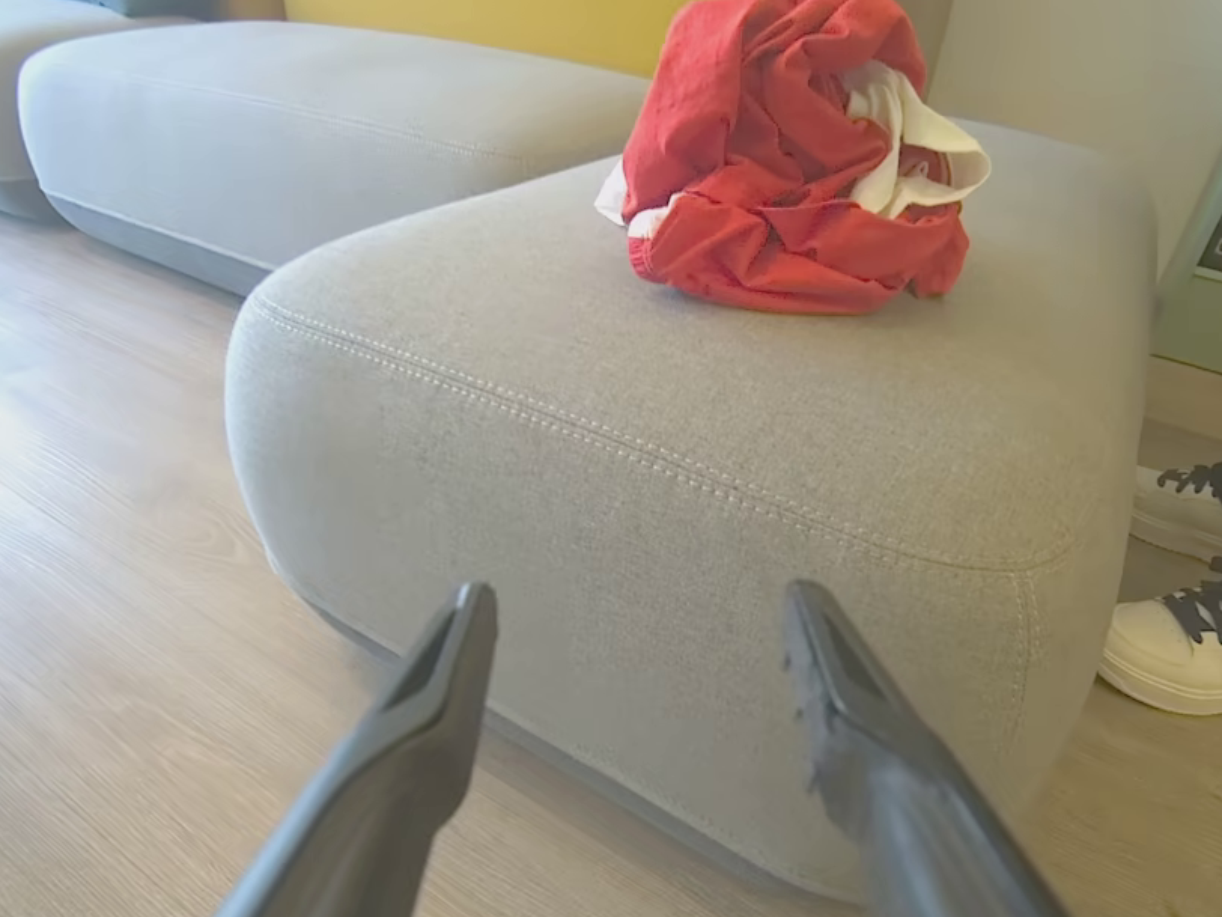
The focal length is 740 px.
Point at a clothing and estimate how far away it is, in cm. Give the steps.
Location: (795, 173)
Edge pixels: (623, 154), (984, 154)
Apparent size = 984 − 623 = 361 px
Actual size ≈ 19.7 cm
Distance = focal length × actual size / apparent size = 740 × 19.7 / 361 = 40.4 cm
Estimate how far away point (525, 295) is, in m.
0.432
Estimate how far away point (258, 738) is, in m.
0.595
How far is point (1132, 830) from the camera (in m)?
0.605
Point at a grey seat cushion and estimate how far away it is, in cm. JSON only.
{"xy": [240, 140], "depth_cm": 90.9}
